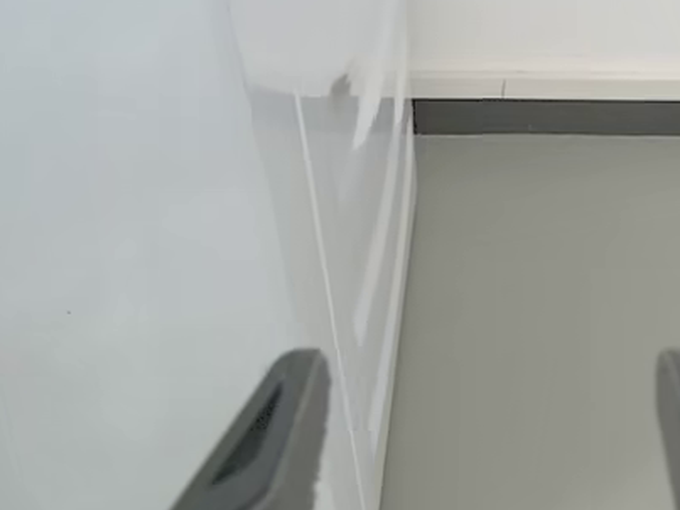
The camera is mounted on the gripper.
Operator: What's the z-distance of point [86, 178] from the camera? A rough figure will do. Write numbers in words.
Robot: Twenty-eight centimetres.
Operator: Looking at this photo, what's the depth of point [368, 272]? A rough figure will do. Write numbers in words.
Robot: Forty-nine centimetres.
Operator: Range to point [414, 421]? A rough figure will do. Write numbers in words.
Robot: Sixty-three centimetres.
